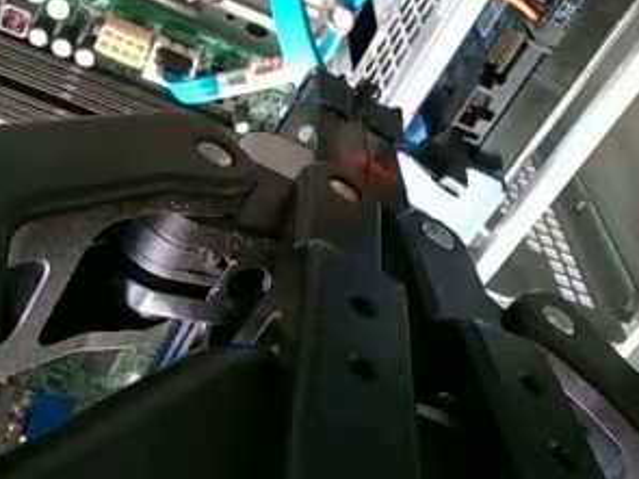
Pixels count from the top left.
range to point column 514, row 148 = 0.200 metres
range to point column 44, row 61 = 0.323 metres
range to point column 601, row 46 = 0.185 metres
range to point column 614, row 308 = 0.264 metres
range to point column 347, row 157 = 0.143 metres
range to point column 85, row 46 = 0.317 metres
